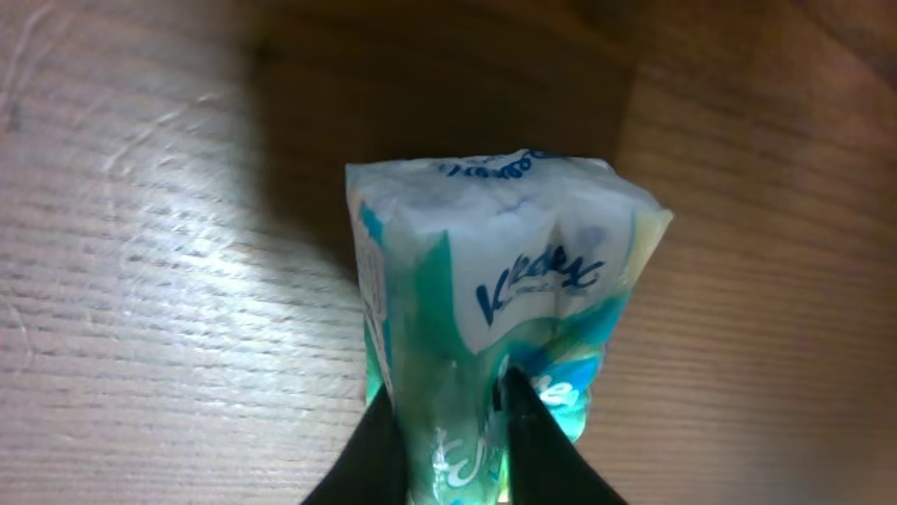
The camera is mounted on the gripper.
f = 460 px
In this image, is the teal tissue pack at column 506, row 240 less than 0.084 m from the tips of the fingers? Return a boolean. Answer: True
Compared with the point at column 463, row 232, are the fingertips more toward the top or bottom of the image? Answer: Bottom
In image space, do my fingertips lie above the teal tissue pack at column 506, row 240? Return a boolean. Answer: False
